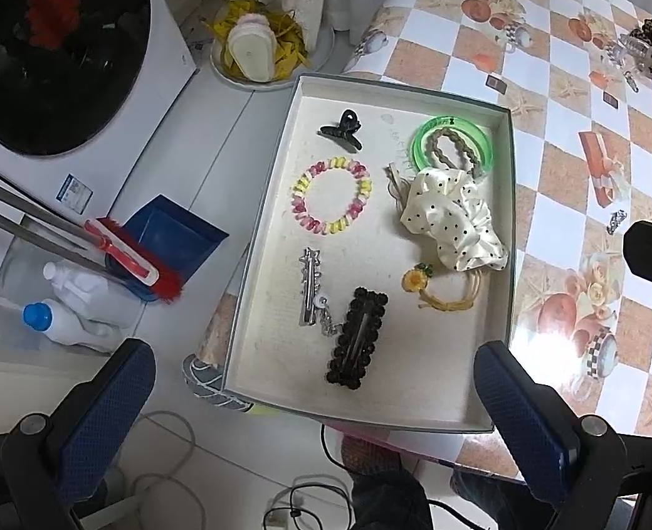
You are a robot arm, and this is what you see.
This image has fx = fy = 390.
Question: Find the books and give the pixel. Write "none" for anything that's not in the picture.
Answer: none

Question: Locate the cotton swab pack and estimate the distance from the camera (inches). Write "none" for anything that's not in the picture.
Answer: none

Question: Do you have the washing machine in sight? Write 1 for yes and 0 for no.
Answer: 1

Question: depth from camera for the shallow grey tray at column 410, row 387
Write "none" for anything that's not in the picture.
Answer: approximately 11.9 inches

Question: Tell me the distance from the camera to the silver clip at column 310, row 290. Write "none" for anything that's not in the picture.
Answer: approximately 12.5 inches

